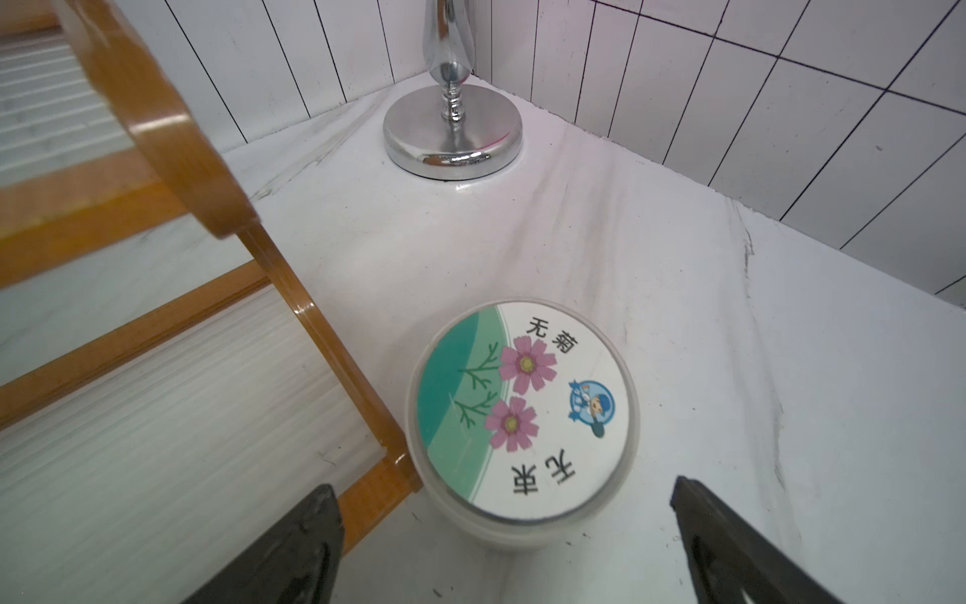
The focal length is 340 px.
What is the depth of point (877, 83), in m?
0.265
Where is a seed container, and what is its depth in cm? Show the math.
Location: (525, 414)
Opposite edges: (463, 315), (579, 524)
Apparent size = sqrt((579 - 463)^2 + (524 - 315)^2) = 239 px
Actual size: about 7.7 cm
Distance from the camera = focal length * actual size / apparent size = 340 * 7.7 / 239 = 11.0 cm
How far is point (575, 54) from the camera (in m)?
0.392
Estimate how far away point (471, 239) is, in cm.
27.4
